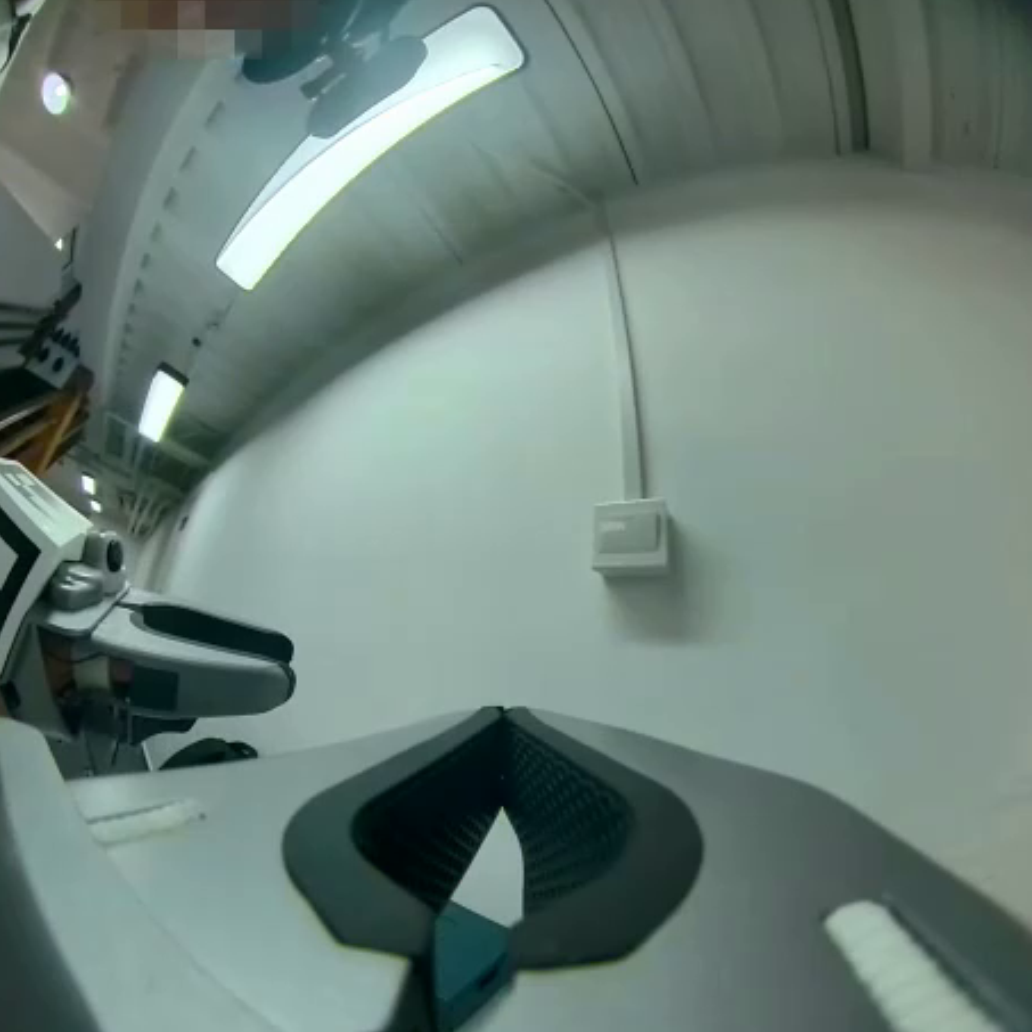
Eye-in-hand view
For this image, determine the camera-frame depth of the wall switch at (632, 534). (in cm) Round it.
37
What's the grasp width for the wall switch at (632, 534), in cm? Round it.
8
